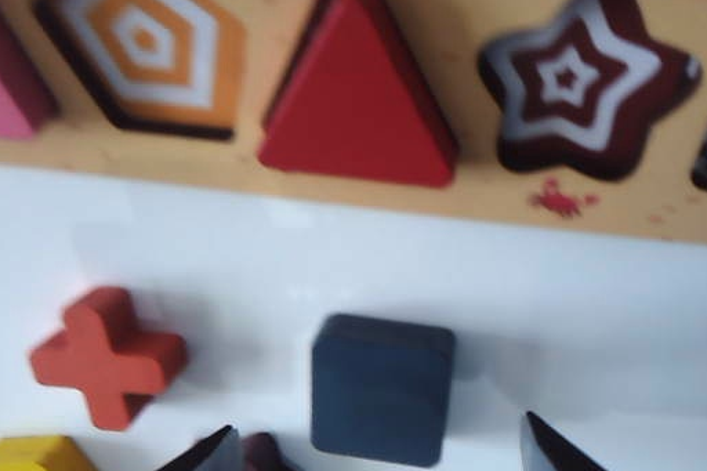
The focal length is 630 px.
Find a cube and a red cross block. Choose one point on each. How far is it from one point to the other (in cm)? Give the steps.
Cube: at (381, 390), depth ≈ 14.5 cm
Red cross block: at (105, 355), depth ≈ 15.1 cm
Offset in the image plane ≈ 6.7 cm
Depth offset = 15.1 - 14.5 = 0.6 cm
Straight-line distance = sqrt(offset in the image plane^2 + depth offset^2) = sqrt(6.7^2 + 0.6^2) = 6.7 cm
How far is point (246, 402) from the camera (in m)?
0.167
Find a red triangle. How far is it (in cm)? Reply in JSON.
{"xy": [359, 100], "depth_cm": 10.4}
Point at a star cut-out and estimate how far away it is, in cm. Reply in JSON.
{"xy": [580, 82], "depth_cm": 11.0}
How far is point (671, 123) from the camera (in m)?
0.108
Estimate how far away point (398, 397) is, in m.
0.145
